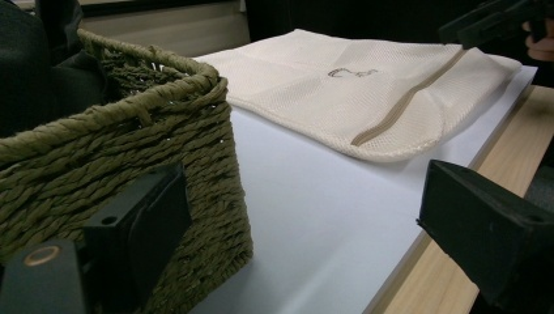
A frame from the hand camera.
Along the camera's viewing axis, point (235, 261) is 170 mm out.
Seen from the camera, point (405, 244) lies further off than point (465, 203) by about 118 mm.
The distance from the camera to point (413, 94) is 360 mm.
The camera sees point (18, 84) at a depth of 128 mm.
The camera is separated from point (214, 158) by 126 mm.
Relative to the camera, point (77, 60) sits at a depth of 188 mm.
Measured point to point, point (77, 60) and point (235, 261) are 168 mm apart.
